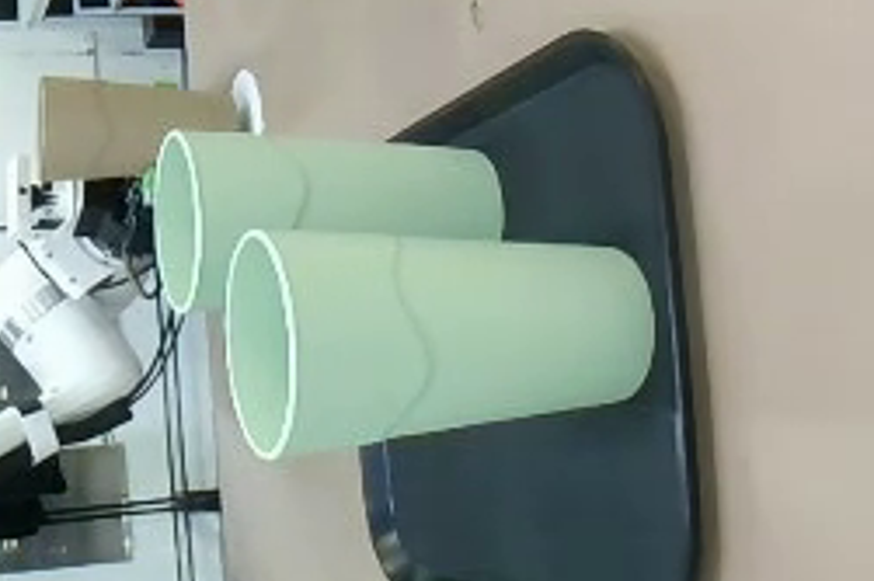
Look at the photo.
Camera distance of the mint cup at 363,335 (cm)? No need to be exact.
44
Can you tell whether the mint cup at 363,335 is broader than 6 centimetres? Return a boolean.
True
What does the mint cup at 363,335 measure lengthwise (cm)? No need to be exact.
17
